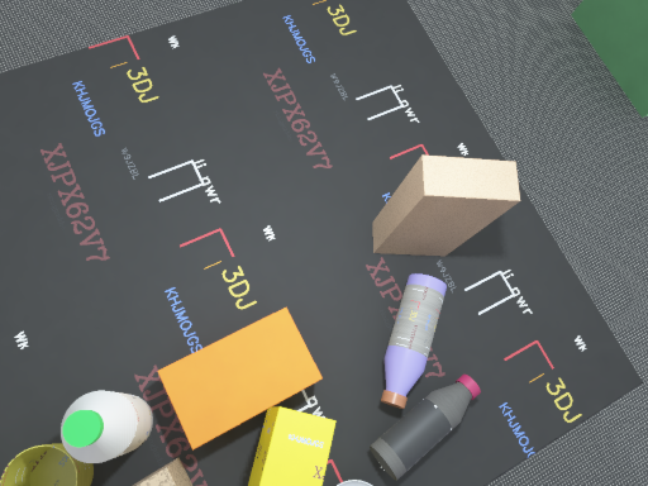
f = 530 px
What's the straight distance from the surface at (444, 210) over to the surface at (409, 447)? Around 27.7 cm.
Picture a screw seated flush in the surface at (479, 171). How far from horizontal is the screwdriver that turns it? Around 90 deg.
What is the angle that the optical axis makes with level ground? Around 71 deg.
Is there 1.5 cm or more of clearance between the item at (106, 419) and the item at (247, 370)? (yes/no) Yes.
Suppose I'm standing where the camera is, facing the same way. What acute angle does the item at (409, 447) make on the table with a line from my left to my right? Around 38 deg.
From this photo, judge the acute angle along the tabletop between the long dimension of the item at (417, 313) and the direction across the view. Around 71 deg.
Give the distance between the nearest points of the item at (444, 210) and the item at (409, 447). Around 16.3 cm.
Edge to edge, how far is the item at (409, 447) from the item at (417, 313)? Around 0.7 cm.
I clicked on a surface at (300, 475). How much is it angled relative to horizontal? Around 0 deg.
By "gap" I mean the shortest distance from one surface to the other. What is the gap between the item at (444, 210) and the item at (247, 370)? Around 15.3 cm.
